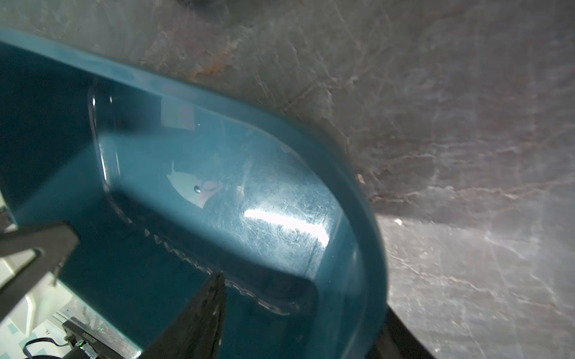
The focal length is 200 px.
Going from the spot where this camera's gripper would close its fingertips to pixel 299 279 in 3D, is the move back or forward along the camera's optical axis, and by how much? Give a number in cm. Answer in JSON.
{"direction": "forward", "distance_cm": 5.0}

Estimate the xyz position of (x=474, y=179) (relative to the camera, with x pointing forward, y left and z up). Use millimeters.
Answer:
(93, -88, -1)

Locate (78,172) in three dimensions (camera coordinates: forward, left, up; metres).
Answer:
(0.188, 0.192, 0.003)

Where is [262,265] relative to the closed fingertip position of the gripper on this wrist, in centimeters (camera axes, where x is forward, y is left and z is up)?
(6.1, 1.7, -1.4)

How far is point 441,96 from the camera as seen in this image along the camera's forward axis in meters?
0.09

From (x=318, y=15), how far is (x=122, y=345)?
1.784 ft

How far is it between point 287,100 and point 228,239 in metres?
0.11

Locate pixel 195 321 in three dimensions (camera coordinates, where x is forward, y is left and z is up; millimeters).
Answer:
(63, 28, -43)

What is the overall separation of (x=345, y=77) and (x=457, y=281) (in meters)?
0.12

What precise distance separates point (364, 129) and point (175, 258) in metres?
0.19

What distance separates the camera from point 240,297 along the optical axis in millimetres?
163

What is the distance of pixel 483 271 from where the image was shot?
102mm

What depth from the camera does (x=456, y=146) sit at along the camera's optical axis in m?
0.09

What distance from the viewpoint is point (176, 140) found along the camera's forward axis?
0.15 m

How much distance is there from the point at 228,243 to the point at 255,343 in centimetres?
6.7

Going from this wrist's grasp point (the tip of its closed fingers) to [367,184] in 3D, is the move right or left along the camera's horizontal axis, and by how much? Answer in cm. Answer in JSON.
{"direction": "right", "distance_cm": 4.6}

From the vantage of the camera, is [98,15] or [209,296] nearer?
[209,296]

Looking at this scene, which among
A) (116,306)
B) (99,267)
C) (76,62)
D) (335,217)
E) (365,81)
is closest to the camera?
(76,62)

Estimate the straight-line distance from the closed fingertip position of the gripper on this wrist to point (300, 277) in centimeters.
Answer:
5.3

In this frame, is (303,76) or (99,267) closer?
(303,76)

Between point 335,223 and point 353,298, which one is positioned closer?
point 353,298

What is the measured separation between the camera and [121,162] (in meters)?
0.19

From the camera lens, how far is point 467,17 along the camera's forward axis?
3.13 inches

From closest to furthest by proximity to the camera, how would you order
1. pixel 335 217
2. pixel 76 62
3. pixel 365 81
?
1. pixel 76 62
2. pixel 365 81
3. pixel 335 217

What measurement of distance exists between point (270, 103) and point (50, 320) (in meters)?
0.73

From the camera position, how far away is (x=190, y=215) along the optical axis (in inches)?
6.83

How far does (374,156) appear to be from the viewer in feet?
0.35
